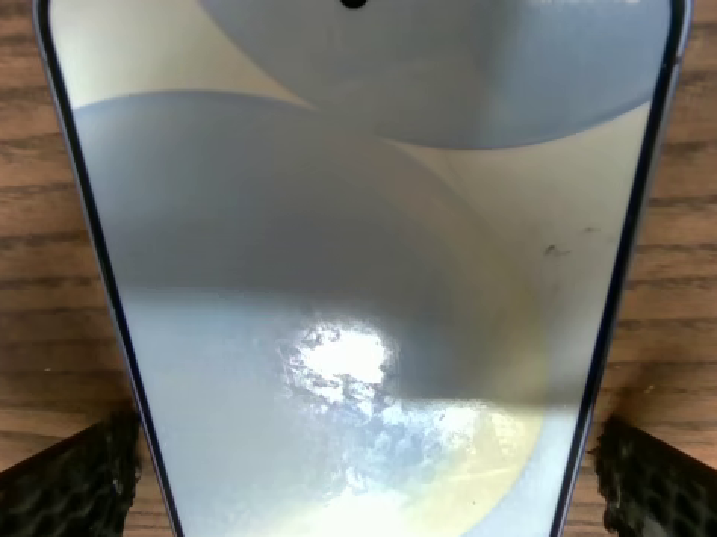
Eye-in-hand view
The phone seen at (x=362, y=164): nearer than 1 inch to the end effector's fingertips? No
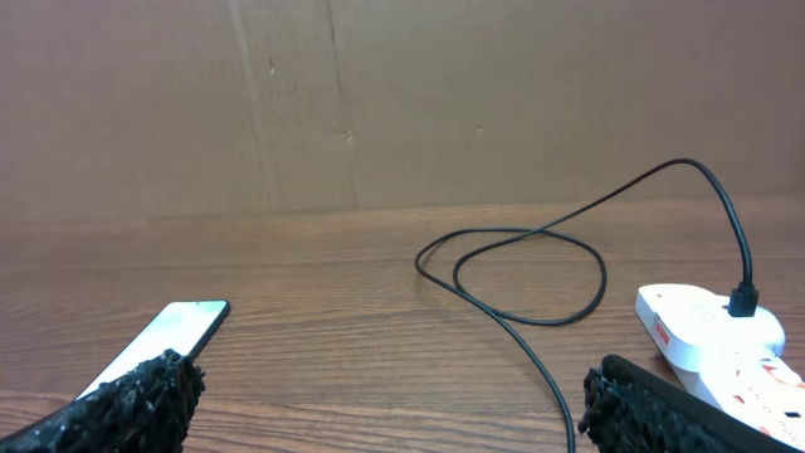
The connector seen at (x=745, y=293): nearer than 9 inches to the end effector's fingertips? No
